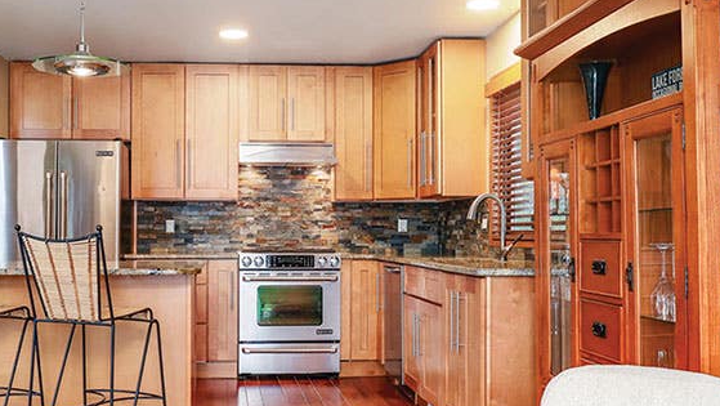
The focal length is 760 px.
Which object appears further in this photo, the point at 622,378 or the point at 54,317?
the point at 54,317

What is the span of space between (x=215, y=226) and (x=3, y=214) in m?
1.71

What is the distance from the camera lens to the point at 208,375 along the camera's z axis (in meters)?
5.61

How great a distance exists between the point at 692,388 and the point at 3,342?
3.14m

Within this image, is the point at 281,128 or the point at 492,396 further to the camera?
the point at 281,128

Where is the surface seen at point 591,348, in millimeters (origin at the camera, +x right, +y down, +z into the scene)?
(826, 535, 2889)

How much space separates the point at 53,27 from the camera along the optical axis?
4.89 meters

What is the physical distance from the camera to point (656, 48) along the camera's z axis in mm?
2908

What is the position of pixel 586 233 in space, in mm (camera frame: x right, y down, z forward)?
(813, 122, 2948)

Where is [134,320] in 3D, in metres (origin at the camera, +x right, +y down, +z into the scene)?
(-1.09, 0.57, 3.55)

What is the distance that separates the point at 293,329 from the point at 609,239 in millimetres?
3267

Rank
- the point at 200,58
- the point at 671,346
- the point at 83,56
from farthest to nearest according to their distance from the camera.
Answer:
the point at 200,58
the point at 83,56
the point at 671,346

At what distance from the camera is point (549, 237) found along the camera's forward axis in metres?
3.24

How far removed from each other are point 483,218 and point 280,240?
174 cm

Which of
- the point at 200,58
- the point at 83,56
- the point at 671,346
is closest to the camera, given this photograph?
the point at 671,346

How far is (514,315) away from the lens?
374cm

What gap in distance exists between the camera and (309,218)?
6.37 meters

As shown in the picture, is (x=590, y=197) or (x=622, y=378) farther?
(x=590, y=197)

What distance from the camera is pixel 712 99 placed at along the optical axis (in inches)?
92.2

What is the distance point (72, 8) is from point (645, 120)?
11.0 ft

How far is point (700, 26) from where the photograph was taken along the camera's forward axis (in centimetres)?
236

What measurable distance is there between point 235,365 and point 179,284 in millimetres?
1993

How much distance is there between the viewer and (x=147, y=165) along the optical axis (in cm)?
584
